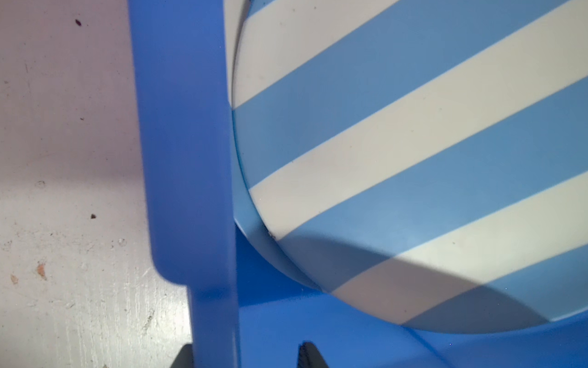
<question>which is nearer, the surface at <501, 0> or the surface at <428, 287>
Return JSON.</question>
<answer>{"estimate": "surface at <501, 0>"}</answer>
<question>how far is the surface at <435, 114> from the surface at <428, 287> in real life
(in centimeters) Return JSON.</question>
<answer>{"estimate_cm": 7.5}</answer>
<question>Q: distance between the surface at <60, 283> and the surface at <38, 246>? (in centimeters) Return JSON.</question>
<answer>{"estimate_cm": 2.1}</answer>
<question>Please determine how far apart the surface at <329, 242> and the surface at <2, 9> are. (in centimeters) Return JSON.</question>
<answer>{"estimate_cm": 17.6}</answer>
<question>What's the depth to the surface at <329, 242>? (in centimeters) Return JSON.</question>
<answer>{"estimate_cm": 15.5}</answer>
